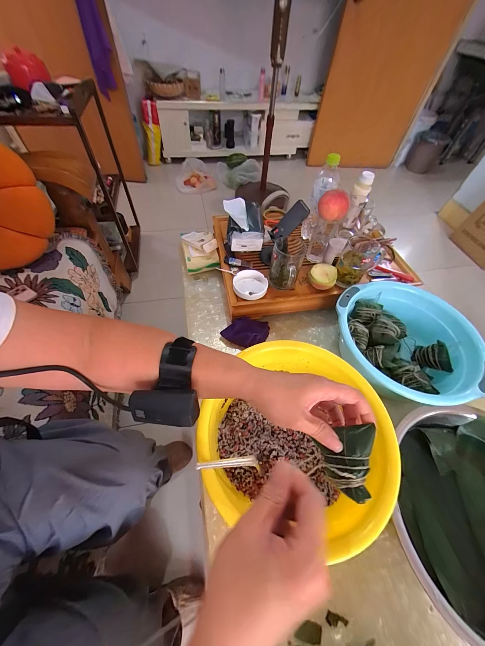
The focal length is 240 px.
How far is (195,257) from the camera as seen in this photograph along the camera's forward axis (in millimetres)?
716

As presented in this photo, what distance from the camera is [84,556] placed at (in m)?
0.536

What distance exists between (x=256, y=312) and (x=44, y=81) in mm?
1077

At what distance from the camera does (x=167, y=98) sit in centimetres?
163.2

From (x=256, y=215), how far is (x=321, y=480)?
0.634 meters

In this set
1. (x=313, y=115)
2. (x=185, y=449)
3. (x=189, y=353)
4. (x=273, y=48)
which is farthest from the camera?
(x=313, y=115)

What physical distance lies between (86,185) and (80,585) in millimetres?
956

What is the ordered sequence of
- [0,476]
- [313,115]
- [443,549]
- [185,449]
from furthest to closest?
[313,115] > [185,449] > [443,549] > [0,476]

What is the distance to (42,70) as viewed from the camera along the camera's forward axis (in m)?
0.826

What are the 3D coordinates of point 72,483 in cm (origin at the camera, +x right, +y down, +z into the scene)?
(-25.2, 23.8, 35.2)

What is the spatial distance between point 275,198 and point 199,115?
1470 mm

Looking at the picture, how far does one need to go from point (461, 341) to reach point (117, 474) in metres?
0.761

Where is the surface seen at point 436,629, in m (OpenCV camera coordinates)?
(0.290, 0.458, 0.354)

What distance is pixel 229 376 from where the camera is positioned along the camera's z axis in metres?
0.263

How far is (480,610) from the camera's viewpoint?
1.069ft

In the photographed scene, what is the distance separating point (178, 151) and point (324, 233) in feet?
6.142

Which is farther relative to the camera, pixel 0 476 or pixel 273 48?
pixel 273 48

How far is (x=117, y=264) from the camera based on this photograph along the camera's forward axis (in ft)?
3.540

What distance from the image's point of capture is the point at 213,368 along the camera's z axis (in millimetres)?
265

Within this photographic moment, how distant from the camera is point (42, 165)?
2.306ft

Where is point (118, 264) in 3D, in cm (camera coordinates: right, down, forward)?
(-56.7, -27.0, 108.3)

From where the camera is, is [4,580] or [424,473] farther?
[424,473]

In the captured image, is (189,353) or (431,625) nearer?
(189,353)
